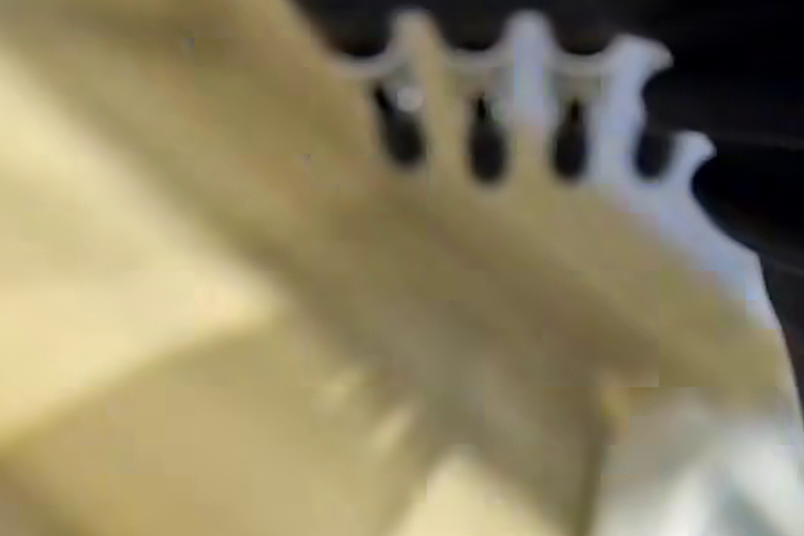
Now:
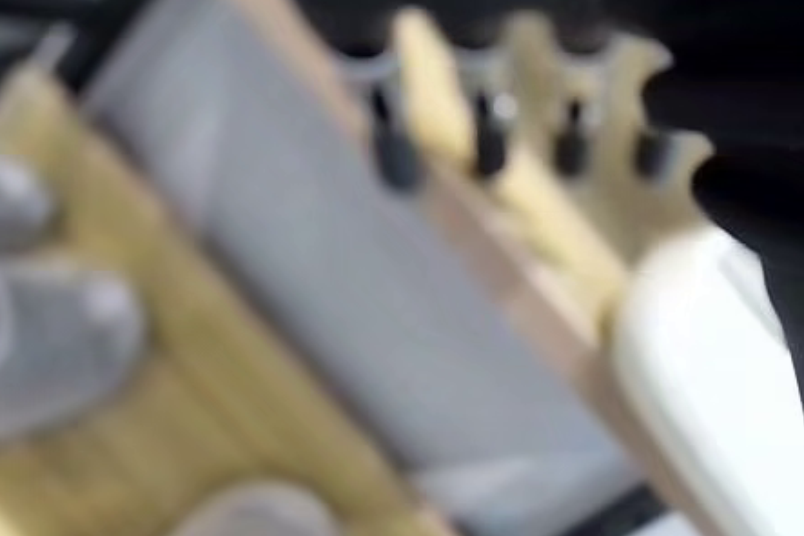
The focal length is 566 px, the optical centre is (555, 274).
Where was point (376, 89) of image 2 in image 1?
on the gripper
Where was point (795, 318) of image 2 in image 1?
on the gripper
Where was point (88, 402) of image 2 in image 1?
out of view
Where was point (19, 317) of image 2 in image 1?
out of view
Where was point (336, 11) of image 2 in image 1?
on the gripper
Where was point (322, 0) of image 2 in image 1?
on the gripper
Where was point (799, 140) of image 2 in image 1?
on the gripper
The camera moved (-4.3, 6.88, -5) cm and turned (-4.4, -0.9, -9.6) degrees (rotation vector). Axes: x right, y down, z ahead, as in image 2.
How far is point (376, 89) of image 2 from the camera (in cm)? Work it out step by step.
In image 1: it moves with the camera, so can't triangulate
Estimated depth: about 12.5 cm
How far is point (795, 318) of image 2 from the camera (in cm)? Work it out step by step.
In image 1: it moves with the camera, so can't triangulate
Estimated depth: about 8.1 cm
